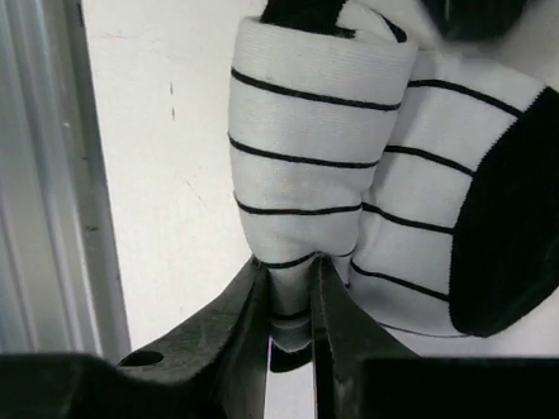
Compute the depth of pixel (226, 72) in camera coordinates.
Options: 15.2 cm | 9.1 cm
15.2 cm
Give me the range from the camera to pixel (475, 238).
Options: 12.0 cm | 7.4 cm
12.0 cm
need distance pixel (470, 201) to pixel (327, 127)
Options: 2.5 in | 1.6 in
1.6 in
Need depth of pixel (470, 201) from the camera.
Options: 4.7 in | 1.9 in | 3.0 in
4.7 in
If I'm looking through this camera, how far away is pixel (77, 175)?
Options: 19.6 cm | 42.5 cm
19.6 cm
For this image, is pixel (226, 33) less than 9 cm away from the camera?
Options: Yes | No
No
